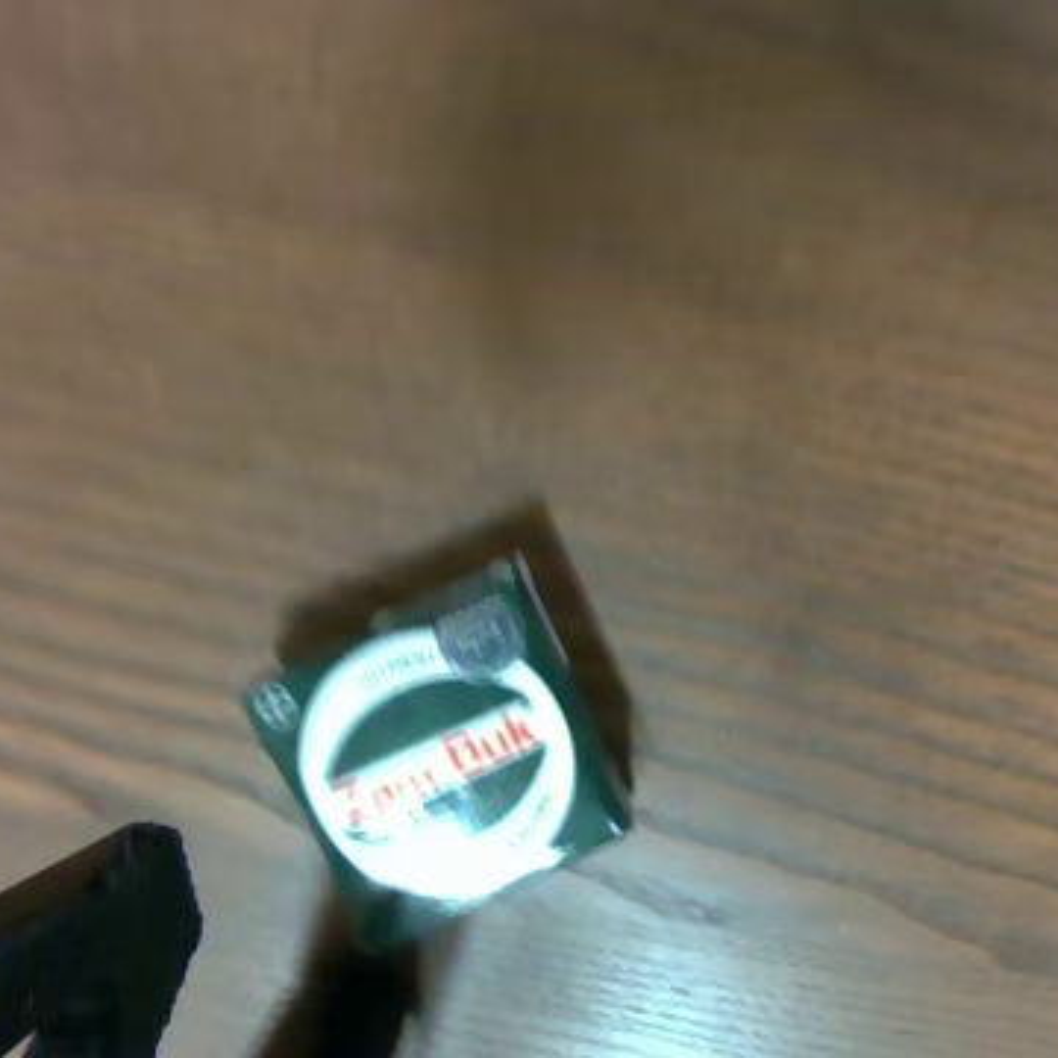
The green packet: how wide? A rough figure will do. Write numbers in words.
Answer:
sixty-one millimetres
